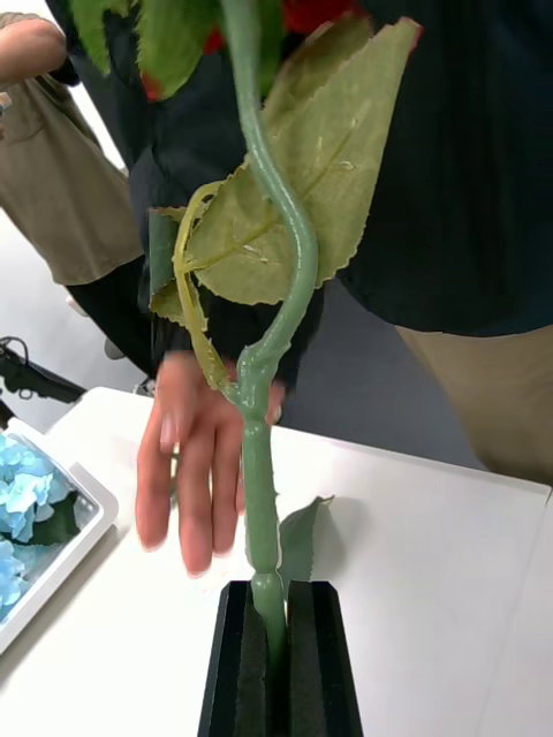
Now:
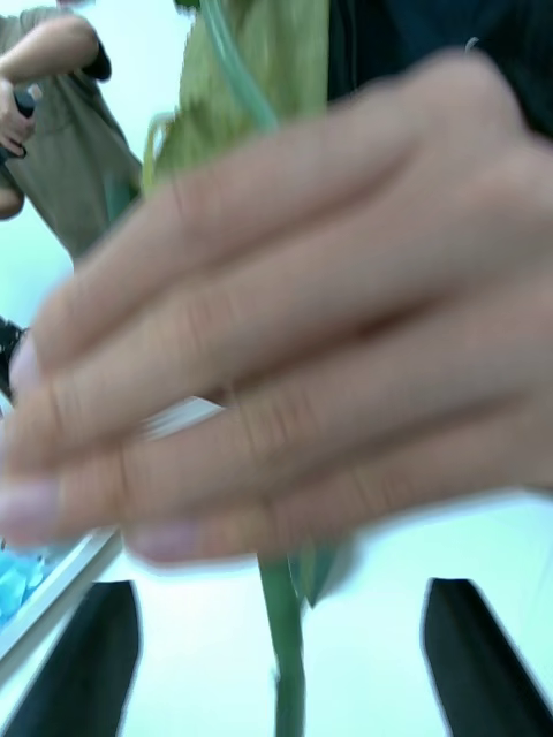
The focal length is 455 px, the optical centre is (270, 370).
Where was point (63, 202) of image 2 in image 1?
[37, 209]
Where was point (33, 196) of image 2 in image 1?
[6, 204]
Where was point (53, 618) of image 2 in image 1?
[33, 635]
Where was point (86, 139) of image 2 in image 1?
[58, 146]
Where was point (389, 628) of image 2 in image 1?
[373, 627]
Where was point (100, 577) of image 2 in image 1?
[81, 590]
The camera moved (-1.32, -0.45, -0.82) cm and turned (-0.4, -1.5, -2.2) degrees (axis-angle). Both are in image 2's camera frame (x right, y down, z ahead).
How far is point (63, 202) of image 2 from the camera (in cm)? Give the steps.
Match in image 1: (37, 209)
Lens distortion: small
Without the rotation = (37, 209) rotated by (0.4, 1.5, 2.2) degrees = (58, 199)
Parallax in x = 58 − 63 = -5 px, too small to triangulate
Estimated depth ≈ 126.2 cm
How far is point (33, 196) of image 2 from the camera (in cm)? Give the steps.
Match in image 1: (6, 204)
Lens distortion: small
Without the rotation = (6, 204) rotated by (0.4, 1.5, 2.2) degrees = (28, 193)
Parallax in x = 28 − 33 = -5 px, too small to triangulate
Estimated depth ≈ 127.7 cm
